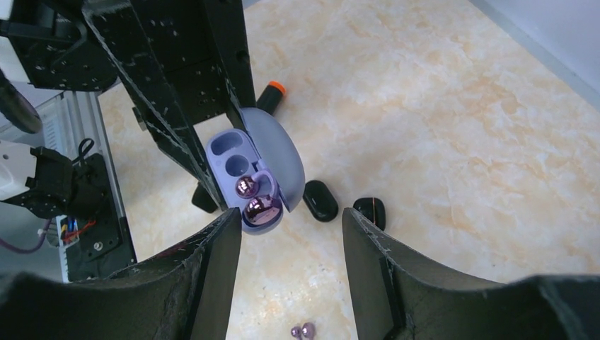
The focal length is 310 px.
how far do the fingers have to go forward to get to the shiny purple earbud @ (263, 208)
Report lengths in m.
0.007 m
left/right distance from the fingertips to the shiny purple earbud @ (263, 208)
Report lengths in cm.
left: 1.5 cm
